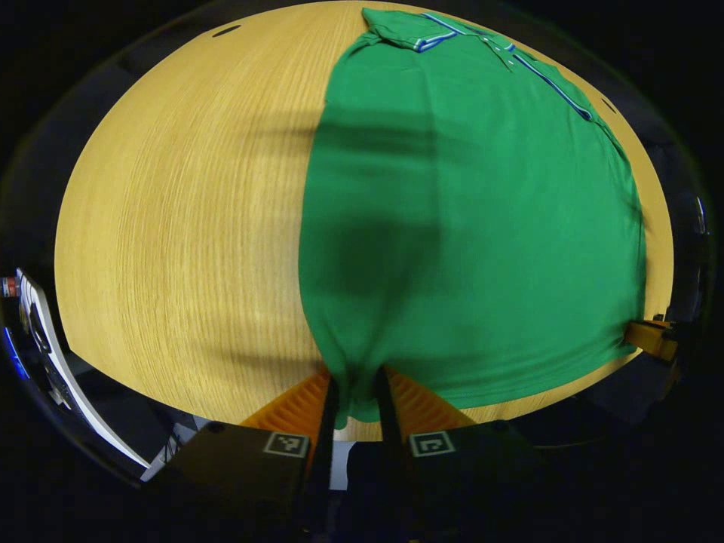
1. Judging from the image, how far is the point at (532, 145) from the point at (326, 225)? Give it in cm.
17.5
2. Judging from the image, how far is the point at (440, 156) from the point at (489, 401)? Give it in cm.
19.7
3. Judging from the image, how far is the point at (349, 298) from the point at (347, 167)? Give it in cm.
8.3
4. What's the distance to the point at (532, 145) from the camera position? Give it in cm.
12.8
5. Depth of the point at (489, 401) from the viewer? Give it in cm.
13.9
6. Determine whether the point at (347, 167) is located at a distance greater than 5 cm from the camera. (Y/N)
Y
